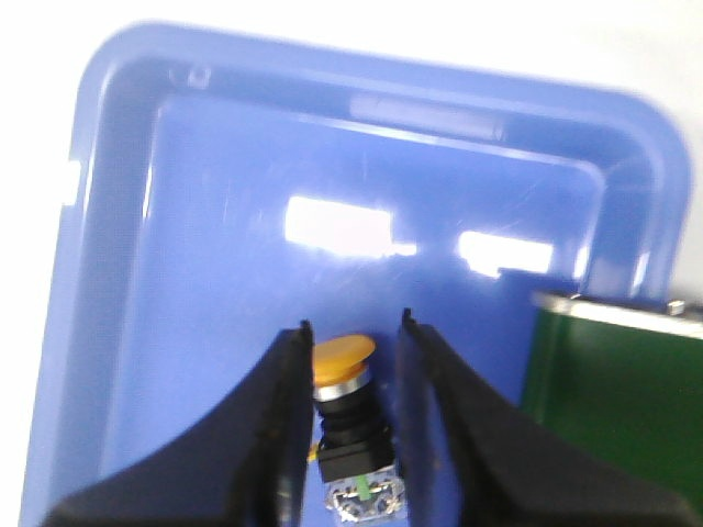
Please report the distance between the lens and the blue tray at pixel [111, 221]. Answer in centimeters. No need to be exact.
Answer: 23 cm
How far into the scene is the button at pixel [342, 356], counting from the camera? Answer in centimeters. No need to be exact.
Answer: 21 cm
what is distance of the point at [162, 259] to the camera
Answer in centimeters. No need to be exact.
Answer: 25 cm
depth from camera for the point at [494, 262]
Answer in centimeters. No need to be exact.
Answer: 23 cm
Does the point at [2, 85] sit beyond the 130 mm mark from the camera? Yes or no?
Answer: yes
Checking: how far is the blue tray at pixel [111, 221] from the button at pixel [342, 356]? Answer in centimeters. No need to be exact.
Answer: 11 cm
